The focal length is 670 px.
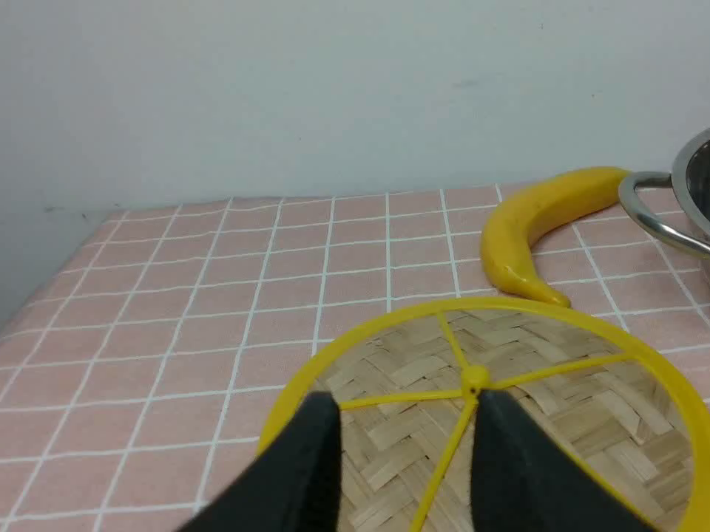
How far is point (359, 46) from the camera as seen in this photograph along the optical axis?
532 mm

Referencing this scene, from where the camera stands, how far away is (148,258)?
0.53 metres

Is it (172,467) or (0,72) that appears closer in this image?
(172,467)

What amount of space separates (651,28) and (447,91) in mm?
161

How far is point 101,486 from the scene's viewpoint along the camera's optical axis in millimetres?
341

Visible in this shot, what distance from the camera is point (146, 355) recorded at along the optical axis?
1.398 feet

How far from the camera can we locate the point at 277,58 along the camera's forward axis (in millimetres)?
542

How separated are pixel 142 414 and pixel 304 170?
27.8 cm

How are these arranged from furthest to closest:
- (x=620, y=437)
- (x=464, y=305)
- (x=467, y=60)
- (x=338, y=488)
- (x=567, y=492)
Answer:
(x=467, y=60) > (x=464, y=305) > (x=620, y=437) > (x=338, y=488) > (x=567, y=492)

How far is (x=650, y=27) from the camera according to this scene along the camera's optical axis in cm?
50.5

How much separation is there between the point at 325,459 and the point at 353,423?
0.23 m

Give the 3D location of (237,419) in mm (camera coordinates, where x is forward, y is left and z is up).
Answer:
(368, 64, -84)

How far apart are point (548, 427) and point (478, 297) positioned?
0.423 ft

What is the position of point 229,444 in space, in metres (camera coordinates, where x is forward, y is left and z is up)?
(0.353, 0.065, -0.094)

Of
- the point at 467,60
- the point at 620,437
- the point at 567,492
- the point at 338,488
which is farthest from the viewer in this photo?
the point at 467,60

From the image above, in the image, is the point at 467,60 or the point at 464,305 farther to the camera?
the point at 467,60

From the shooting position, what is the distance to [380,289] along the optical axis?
1.503 feet

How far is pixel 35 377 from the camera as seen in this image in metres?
0.42

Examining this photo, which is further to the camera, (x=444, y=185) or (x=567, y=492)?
(x=444, y=185)

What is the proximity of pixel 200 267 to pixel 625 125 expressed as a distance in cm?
36.4

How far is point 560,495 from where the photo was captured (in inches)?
3.14

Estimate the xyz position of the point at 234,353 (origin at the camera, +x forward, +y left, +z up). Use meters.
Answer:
(0.418, 0.074, -0.054)

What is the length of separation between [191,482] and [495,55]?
38.7 centimetres
